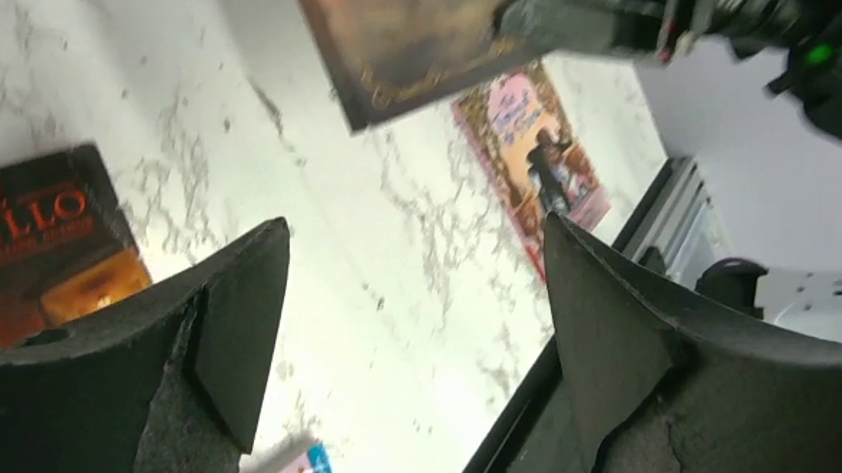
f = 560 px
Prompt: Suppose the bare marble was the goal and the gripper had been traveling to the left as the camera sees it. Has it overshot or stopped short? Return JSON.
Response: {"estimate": "stopped short"}

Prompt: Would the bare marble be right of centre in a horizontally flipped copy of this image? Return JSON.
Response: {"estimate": "yes"}

